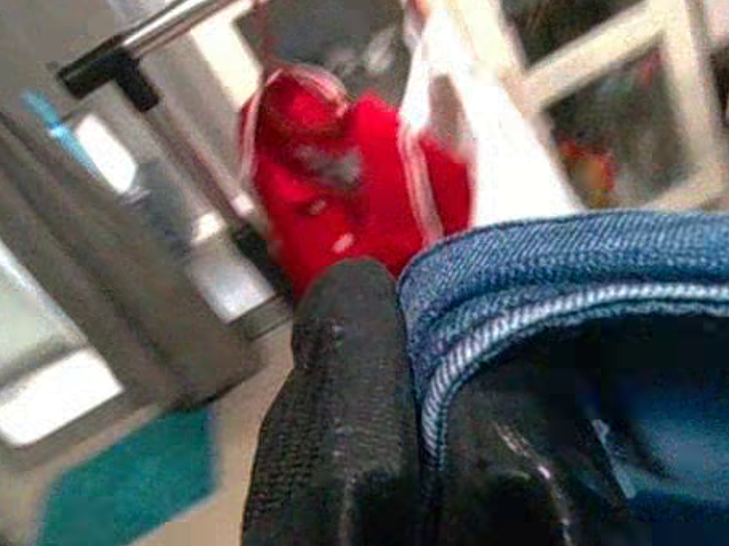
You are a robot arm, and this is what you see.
Looking through the camera, point [351, 266] is about 8.0 cm away.
Point [348, 180] lies at roughly 55.7 cm from the camera.
Depth-wise, of point [479, 248] and point [284, 194], the nearer is point [479, 248].
Looking at point [308, 112] and point [462, 497], the camera sits closer to point [462, 497].
The z-distance from the camera to point [592, 47] is 105.9 cm.
